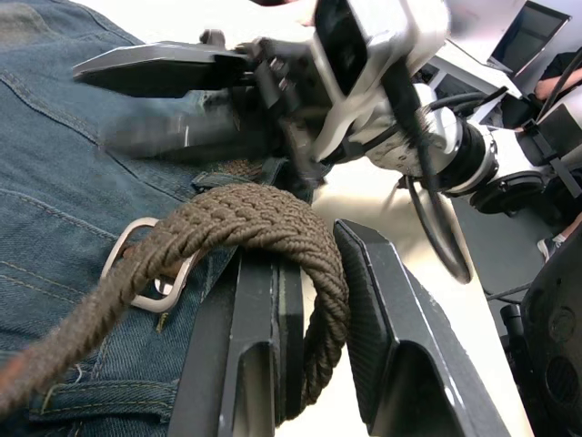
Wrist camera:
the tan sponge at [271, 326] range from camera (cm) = not in view
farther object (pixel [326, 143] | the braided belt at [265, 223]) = pixel [326, 143]
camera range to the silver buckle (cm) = 17
